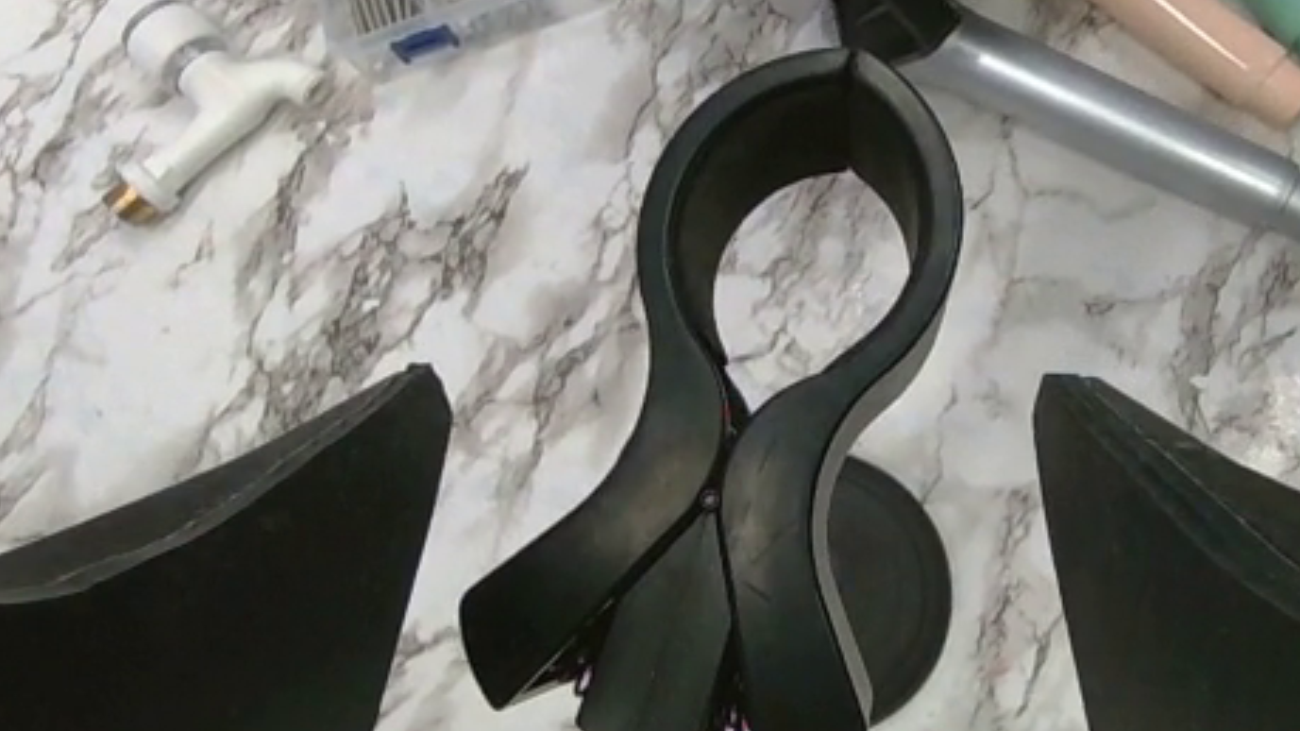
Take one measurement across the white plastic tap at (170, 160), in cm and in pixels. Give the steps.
Real span ≈ 8.6 cm
Edge pixels: (139, 223), (225, 54)
Span in the image = √((225 - 139)² + (223 - 54)²) = 190 px
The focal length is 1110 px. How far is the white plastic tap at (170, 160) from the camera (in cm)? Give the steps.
Depth = focal length · real span / span in the image = 1110 · 8.6 / 190 = 50.2 cm
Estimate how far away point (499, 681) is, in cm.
13.6
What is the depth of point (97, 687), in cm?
7.4
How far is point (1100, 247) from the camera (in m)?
0.481
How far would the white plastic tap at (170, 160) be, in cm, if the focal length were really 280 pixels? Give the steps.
Depth = focal length · real span / span in the image = 280 · 8.6 / 190 = 12.7 cm
